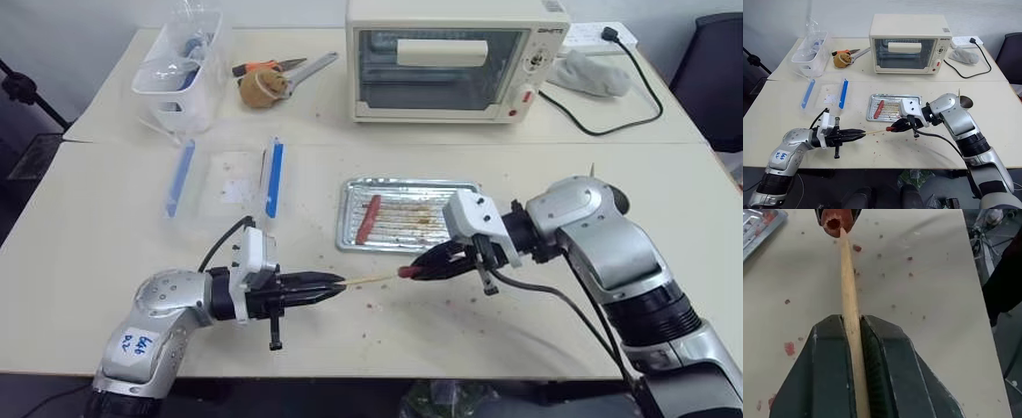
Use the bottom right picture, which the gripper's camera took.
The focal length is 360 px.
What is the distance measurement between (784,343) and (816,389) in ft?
0.485

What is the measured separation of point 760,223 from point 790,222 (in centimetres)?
2.9

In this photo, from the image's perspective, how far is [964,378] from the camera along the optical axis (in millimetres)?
225

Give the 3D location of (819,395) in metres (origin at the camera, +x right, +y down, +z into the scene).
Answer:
(-0.011, 0.015, 0.064)

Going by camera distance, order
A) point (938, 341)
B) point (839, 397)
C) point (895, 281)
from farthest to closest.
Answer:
1. point (895, 281)
2. point (938, 341)
3. point (839, 397)

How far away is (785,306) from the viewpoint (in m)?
0.229

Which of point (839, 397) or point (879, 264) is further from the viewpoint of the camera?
point (879, 264)

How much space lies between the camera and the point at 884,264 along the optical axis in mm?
296

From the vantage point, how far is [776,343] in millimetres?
205

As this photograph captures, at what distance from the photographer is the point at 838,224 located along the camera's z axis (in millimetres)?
175

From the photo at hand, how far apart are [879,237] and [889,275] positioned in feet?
0.191

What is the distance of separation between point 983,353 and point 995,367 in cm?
1.2

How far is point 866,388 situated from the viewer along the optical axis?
0.262 ft

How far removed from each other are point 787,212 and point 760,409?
21.1 cm

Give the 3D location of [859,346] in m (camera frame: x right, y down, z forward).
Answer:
(-0.006, 0.008, 0.092)

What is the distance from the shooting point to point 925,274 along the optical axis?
11.78 inches

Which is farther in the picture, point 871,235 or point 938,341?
point 871,235

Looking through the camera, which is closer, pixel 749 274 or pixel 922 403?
pixel 922 403

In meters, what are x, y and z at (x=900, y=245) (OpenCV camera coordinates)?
(0.015, -0.060, 0.325)

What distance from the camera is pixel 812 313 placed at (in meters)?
0.230

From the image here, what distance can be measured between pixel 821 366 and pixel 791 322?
0.511 feet

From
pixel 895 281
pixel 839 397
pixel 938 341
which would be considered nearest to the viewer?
pixel 839 397

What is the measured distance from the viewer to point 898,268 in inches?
11.69
